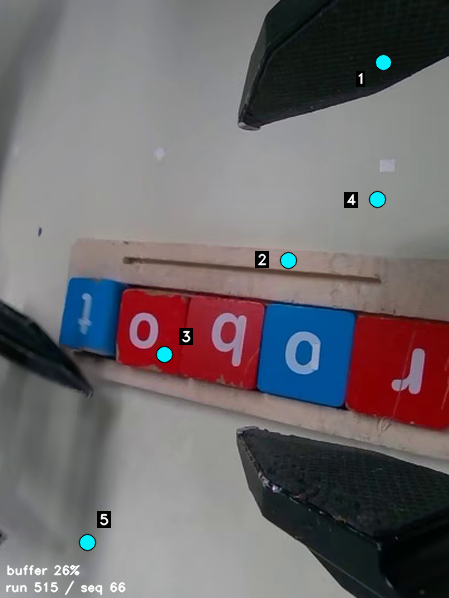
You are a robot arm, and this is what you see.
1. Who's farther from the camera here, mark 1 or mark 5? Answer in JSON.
{"value": "mark 5"}
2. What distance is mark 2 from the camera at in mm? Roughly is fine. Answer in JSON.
{"value_mm": 158}
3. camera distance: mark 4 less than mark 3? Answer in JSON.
{"value": true}
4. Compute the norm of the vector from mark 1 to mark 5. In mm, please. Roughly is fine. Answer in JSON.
{"value_mm": 208}
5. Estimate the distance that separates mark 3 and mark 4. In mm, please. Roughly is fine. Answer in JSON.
{"value_mm": 96}
